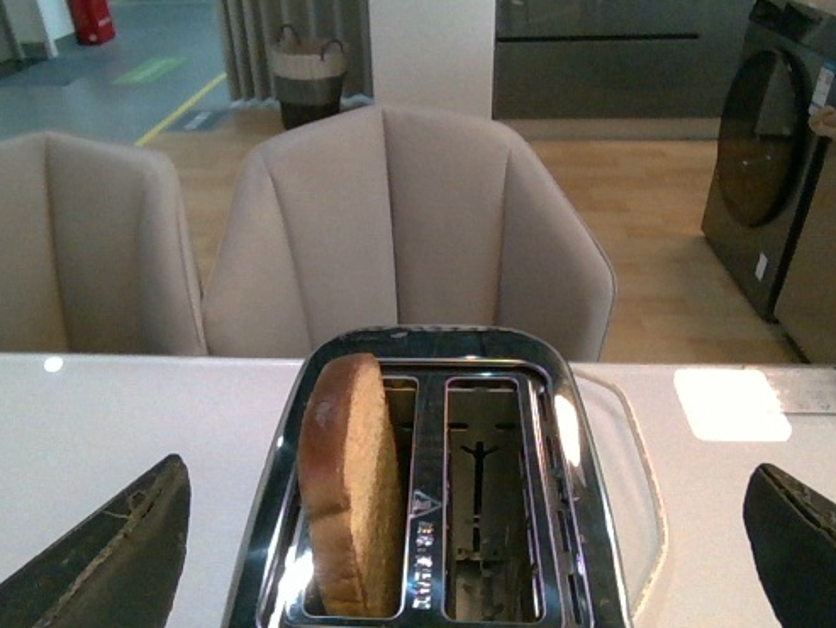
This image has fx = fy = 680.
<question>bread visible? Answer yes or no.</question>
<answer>Yes.</answer>
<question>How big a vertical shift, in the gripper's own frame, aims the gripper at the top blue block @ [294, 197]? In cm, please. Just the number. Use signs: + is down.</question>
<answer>Top blue block not visible.</answer>
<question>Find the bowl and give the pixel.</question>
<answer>Bowl not visible.</answer>
